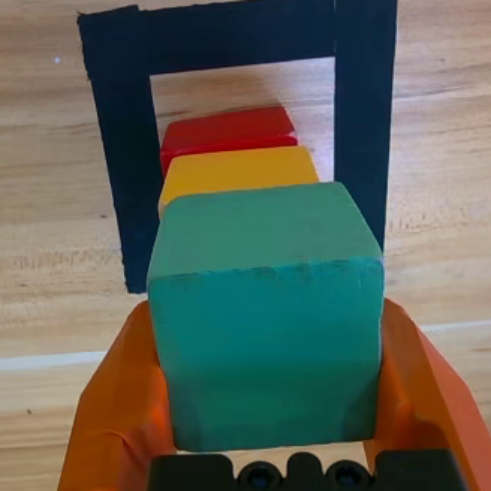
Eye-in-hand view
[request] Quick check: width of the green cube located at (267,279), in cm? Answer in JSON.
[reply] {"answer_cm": 3.9}
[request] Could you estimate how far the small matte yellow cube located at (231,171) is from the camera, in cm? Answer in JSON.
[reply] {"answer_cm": 15.6}
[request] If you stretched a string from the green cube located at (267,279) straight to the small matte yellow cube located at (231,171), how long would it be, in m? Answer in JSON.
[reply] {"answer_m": 0.065}
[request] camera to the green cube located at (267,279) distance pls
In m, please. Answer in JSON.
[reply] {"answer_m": 0.098}
